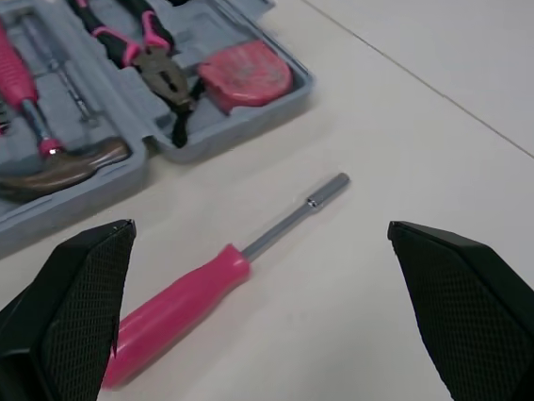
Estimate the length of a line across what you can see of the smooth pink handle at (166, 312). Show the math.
True span ≈ 2.2 cm
Endpoints: (154, 297), (184, 334)
Apparent span = √((184 − 154)² + (334 − 297)²) = 48 px
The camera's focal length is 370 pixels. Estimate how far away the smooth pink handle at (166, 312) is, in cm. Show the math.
Distance from the camera = focal length × true span / apparent span = 370 × 2.2 / 48 = 17.0 cm
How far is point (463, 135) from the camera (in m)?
0.267
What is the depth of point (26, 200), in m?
0.205
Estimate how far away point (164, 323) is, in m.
0.166
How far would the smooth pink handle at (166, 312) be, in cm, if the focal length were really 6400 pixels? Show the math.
Distance from the camera = focal length × true span / apparent span = 6400 × 2.2 / 48 = 293.3 cm
